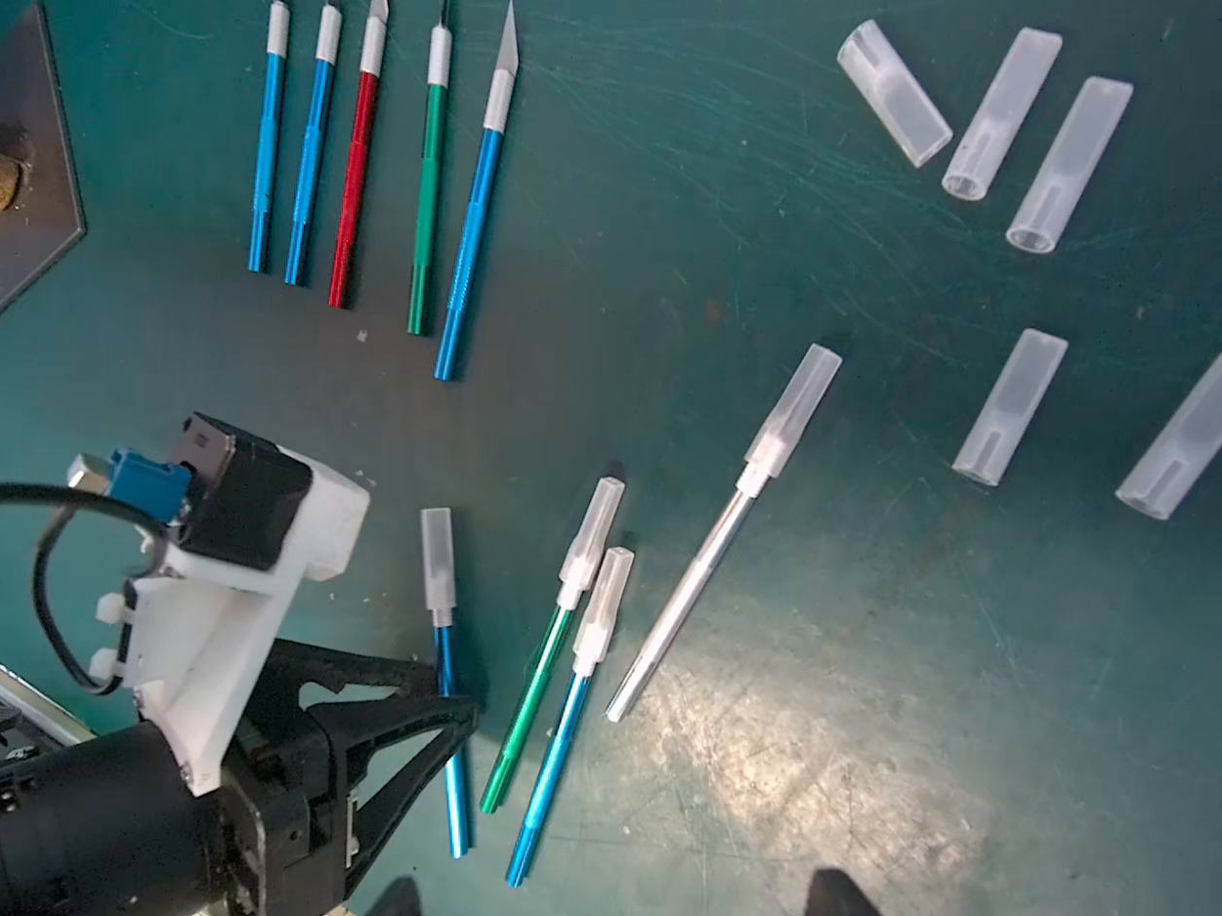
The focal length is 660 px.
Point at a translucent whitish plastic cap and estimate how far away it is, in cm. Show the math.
Pixel: (604, 606)
Opposite edges: (580, 674), (623, 548)
Apparent size = √((623 − 580)² + (674 − 548)²) = 133 px
True size ≈ 4.8 cm
Depth = focal length × true size ÷ apparent size = 660 × 4.8 ÷ 133 = 23.8 cm
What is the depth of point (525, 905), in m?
0.277
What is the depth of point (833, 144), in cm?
20.7
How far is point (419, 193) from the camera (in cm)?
28.2
